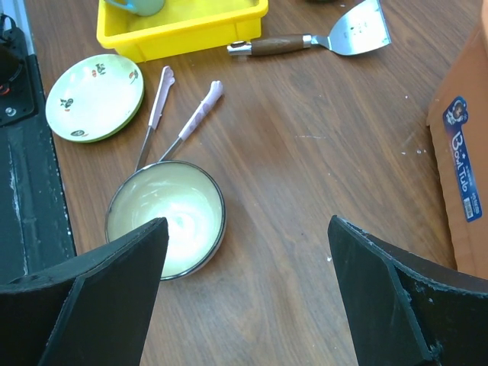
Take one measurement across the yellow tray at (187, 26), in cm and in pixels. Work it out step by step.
True size ≈ 23.5 cm
Edges: (97, 31), (260, 31)
Size in the image = 260 - 97 = 163 px
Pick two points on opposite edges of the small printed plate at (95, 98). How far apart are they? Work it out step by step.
True size ≈ 15.0 cm
Edges: (48, 121), (141, 75)
Size in the image = sqrt((141 - 48)^2 + (121 - 75)^2) = 104 px
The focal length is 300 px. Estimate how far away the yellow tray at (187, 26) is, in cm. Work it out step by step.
Depth = focal length * true size / size in the image = 300 * 23.5 / 163 = 43.3 cm
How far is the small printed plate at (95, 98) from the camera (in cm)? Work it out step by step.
Depth = focal length * true size / size in the image = 300 * 15.0 / 104 = 43.3 cm
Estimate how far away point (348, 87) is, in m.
0.419
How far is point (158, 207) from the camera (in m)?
0.371
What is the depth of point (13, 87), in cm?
47.7
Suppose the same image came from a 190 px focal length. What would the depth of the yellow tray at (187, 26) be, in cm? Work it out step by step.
Depth = focal length * true size / size in the image = 190 * 23.5 / 163 = 27.4 cm
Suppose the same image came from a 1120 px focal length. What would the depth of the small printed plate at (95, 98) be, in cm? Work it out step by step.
Depth = focal length * true size / size in the image = 1120 * 15.0 / 104 = 161.5 cm
